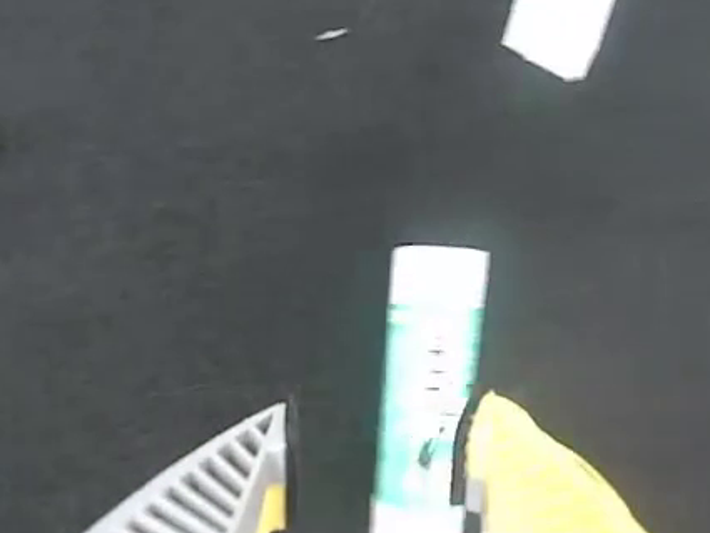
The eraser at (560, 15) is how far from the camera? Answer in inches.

7.5 inches

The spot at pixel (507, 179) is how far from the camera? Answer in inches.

7.6 inches

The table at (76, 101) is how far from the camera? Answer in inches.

6.4 inches

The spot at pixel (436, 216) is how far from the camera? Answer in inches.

7.5 inches

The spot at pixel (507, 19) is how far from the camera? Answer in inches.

7.3 inches

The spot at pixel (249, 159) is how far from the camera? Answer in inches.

6.9 inches

